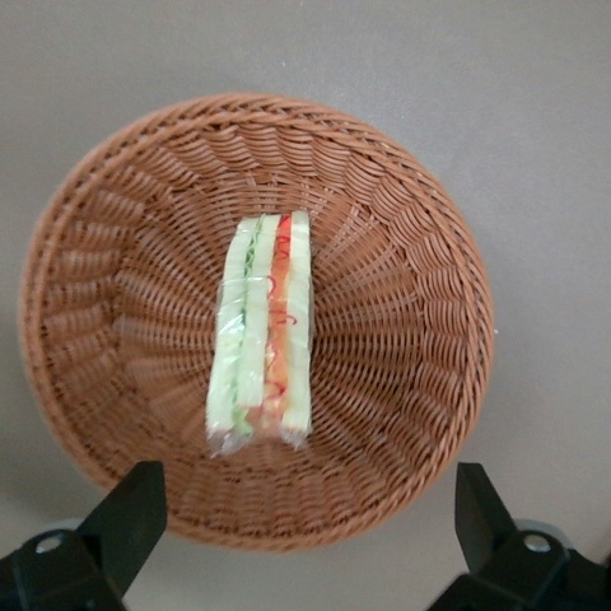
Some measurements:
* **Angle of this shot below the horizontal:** 76°
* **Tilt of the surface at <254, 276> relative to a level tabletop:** 56°
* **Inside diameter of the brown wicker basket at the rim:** 273 millimetres
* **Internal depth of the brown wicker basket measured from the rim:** 42 millimetres
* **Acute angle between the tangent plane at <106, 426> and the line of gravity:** 31°
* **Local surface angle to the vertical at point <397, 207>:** 31°
